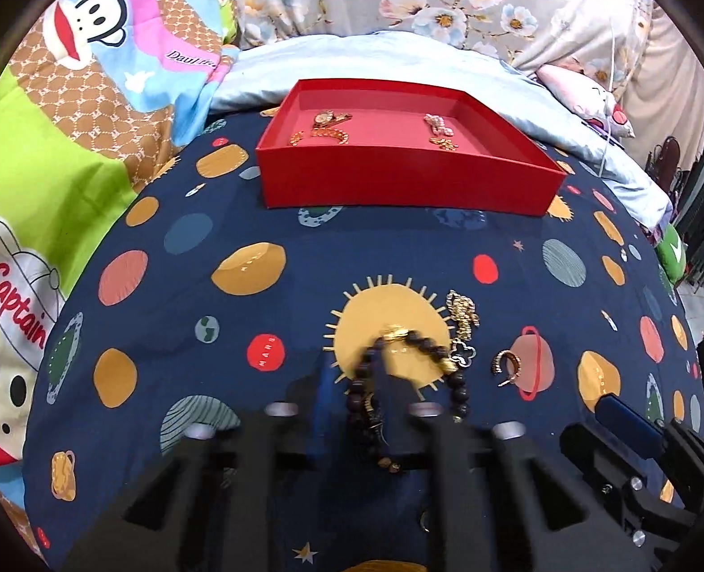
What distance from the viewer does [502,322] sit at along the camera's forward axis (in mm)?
144

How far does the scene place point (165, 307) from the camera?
139 mm

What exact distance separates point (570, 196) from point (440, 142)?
6.92 inches

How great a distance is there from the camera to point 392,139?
0.884ft

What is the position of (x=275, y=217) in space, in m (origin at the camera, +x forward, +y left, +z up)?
(0.186, 0.054, 0.048)

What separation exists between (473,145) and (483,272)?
21.0 cm

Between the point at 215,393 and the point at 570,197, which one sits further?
the point at 570,197

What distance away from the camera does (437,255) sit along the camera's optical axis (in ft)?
0.558

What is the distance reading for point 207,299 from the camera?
144 mm

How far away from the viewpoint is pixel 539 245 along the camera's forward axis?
18.3 centimetres

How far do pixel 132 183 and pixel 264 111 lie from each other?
20.1cm

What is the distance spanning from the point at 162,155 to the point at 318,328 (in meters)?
0.298

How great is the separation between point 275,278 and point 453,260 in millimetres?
111

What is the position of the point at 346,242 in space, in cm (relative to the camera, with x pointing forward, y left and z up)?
(17.4, 0.3, 2.8)

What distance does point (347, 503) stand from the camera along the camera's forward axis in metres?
0.090

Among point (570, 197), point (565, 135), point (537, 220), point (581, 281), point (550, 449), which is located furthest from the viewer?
point (565, 135)

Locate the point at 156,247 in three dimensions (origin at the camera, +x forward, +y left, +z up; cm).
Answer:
(16.7, 14.6, 2.9)

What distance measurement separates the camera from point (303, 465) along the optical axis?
0.210 ft

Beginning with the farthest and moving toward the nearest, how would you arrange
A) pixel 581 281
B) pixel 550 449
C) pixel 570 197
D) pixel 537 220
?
pixel 570 197 → pixel 537 220 → pixel 581 281 → pixel 550 449

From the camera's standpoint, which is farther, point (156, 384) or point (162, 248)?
point (162, 248)

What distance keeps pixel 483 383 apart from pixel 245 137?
1.088 ft

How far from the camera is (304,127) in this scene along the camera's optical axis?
11.14 inches
